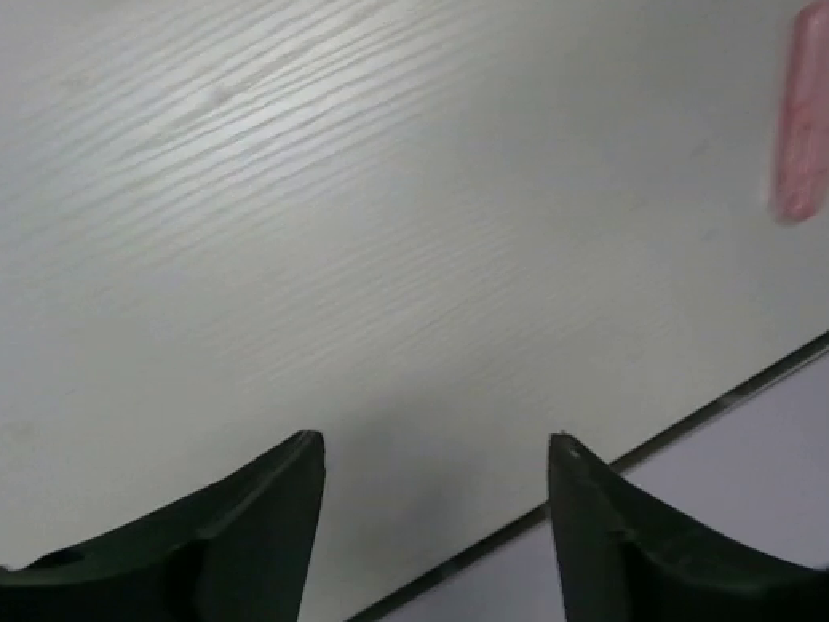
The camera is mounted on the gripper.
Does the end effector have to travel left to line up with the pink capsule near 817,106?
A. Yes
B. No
B.

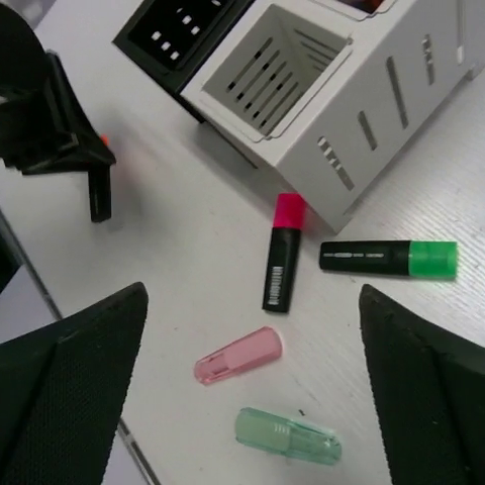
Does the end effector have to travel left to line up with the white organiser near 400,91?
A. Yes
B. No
B.

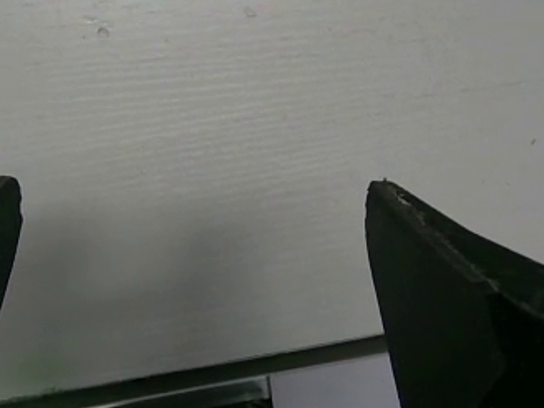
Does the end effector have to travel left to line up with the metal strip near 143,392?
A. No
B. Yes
B.

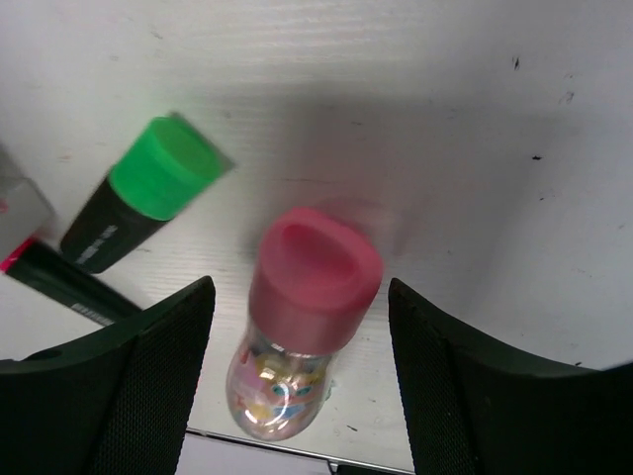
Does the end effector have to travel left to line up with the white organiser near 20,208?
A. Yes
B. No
A.

